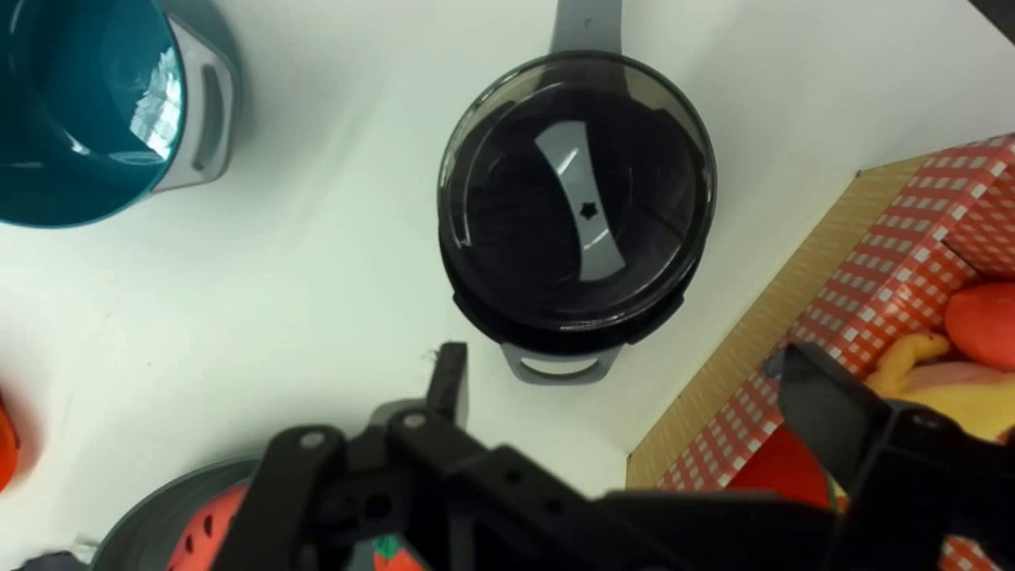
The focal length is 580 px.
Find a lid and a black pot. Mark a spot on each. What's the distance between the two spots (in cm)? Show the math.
Lid: pixel (508, 230), depth ≈ 23.3 cm
Black pot: pixel (568, 340), depth ≈ 25.7 cm
Difference in the image plane ≈ 5.3 cm
Depth difference = 25.7 − 23.3 = 2.4 cm
Total distance = √(difference in the image plane² + depth difference²) = √(5.3² + 2.4²) = 5.8 cm
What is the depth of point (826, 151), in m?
0.324
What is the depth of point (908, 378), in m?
0.333
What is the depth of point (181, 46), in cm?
20.7
